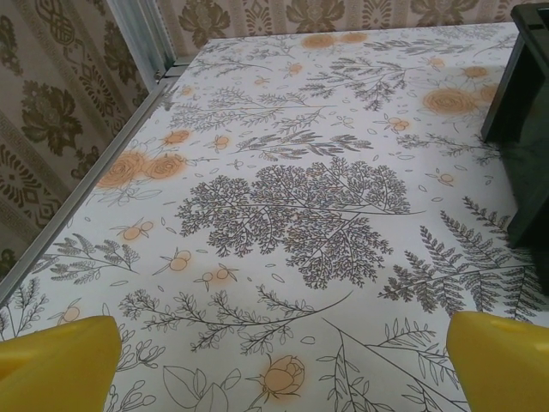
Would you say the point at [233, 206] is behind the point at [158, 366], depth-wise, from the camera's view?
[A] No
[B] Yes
[B]
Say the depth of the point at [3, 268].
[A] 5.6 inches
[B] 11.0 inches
[B]
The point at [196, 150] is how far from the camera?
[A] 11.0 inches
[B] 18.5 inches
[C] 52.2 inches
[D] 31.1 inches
[A]
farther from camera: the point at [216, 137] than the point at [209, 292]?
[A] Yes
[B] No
[A]
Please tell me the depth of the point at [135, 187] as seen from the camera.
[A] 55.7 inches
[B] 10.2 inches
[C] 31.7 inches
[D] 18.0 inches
[B]
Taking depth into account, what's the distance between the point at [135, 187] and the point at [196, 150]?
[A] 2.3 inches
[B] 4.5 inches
[A]
